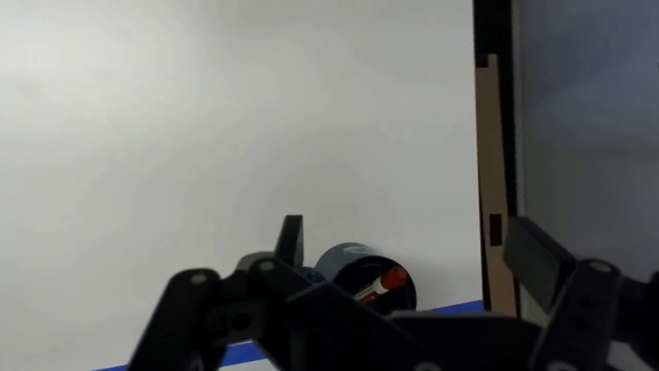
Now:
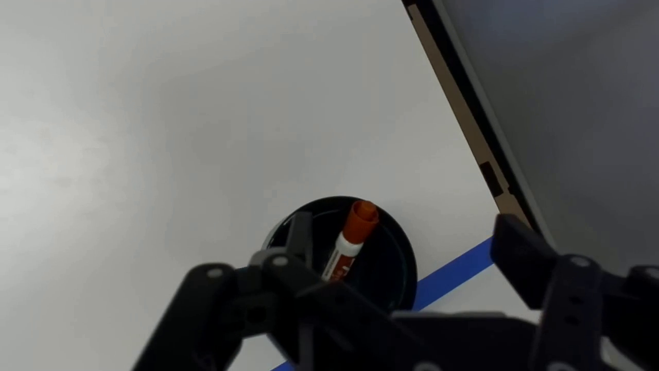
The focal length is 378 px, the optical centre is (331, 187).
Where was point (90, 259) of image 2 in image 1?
[220, 230]
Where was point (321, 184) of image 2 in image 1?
[373, 231]
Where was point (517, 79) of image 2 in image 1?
[555, 160]
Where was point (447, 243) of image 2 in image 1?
[440, 298]
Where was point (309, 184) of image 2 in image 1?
[365, 228]
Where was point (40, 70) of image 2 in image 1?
[230, 102]
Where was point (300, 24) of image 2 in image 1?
[400, 119]
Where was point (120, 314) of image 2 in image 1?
[226, 269]
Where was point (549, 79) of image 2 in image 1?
[581, 172]
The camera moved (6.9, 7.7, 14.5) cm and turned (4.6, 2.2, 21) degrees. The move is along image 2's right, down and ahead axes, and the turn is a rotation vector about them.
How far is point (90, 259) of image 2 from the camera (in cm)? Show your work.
In image 1: (220, 230)
Lens distortion: small
Corrected for the turn = (220, 230) rotated by (-4.6, -2.2, -21) degrees = (232, 302)
Disparity in x = 232 - 90 = 142 px
Pixels from centre = 232 - 331 = -99 px
Depth = (focal length * move right - pixels from centre * move ahead) / disparity = (378 * 6.9 - (-99) * 14.5) / 142 = (2608.2 - (-1435.5)) / 142 = 4043.7 / 142 = 28.5 cm
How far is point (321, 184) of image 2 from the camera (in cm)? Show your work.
In image 1: (373, 231)
Lens distortion: small
Corrected for the turn = (373, 231) rotated by (-4.6, -2.2, -21) degrees = (378, 246)
Disparity in y = 246 - 184 = 62 px
Pixels from centre = 246 - 187 = 59 px
Depth = (focal length * move down - pixels from centre * move ahead) / disparity = (378 * 7.7 - 59 * 14.5) / 62 = (2910.6 - 855.5) / 62 = 2055.1 / 62 = 33.1 cm
